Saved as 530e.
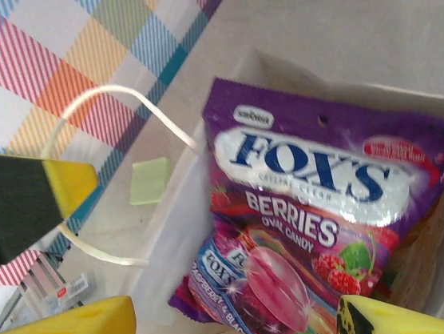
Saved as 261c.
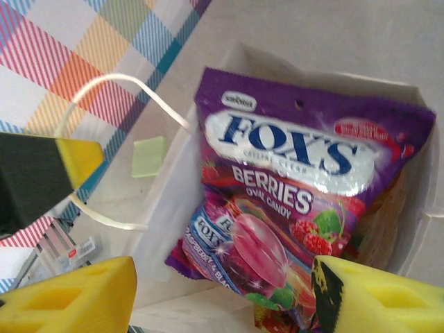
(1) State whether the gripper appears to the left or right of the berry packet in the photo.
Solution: left
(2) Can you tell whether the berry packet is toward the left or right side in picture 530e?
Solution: right
